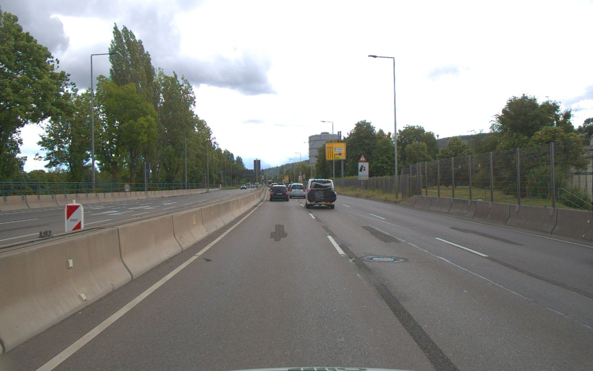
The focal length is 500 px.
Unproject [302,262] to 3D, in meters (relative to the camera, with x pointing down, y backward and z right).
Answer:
(1.53, -10.02, 0.02)

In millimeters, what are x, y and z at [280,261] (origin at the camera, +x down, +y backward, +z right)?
(1523, -10060, -425)

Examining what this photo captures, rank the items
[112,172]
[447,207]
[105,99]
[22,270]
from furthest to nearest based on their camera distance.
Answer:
1. [112,172]
2. [105,99]
3. [447,207]
4. [22,270]

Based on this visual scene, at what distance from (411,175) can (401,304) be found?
1200 inches

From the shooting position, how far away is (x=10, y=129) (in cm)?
3233

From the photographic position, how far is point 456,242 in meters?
13.9

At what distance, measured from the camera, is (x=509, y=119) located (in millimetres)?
36814

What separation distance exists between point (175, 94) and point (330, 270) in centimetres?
7335

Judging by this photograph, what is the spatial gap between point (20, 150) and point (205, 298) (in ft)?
120

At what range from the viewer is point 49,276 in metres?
5.64

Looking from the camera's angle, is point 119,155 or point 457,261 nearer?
point 457,261

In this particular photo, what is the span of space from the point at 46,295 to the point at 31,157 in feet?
159

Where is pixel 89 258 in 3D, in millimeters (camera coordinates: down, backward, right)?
(966, -6618, -2807)

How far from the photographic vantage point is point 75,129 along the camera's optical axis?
4620 centimetres

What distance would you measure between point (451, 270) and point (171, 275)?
16.6ft

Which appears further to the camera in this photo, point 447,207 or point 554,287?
point 447,207

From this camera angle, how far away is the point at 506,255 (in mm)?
11255

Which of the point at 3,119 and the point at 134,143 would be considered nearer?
the point at 3,119

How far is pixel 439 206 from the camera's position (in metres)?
28.9

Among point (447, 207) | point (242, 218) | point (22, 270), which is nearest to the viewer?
point (22, 270)

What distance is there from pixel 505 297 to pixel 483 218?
633 inches

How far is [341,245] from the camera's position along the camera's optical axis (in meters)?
13.0

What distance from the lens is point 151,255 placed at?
9.13 metres
